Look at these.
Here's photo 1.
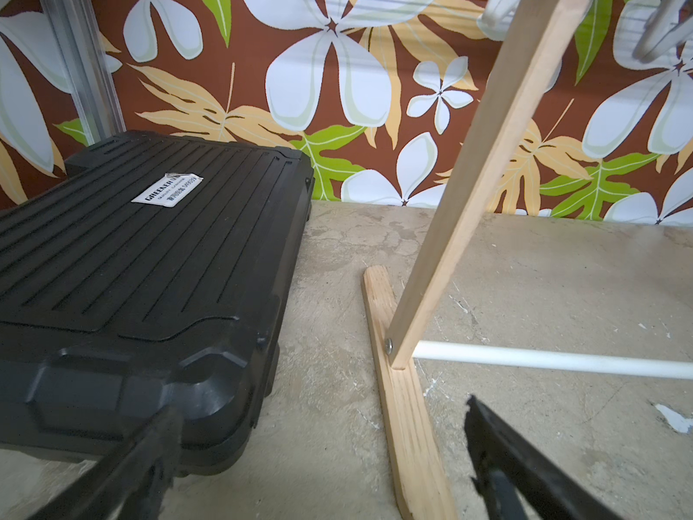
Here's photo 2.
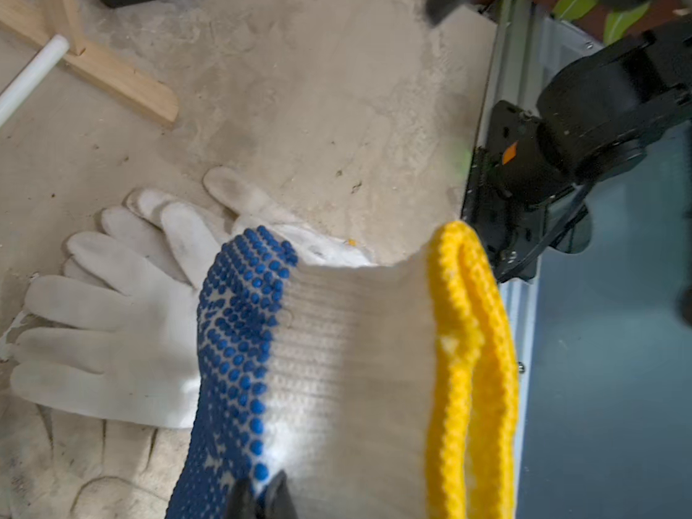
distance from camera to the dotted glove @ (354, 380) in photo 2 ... 9 cm.
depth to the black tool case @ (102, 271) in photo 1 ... 18 cm.
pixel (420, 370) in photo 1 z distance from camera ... 25 cm.
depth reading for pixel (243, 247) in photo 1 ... 22 cm.
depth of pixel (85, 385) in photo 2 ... 24 cm.
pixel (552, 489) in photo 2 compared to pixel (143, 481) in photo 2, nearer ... Pixel (143, 481) in photo 2.
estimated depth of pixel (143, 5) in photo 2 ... 39 cm.
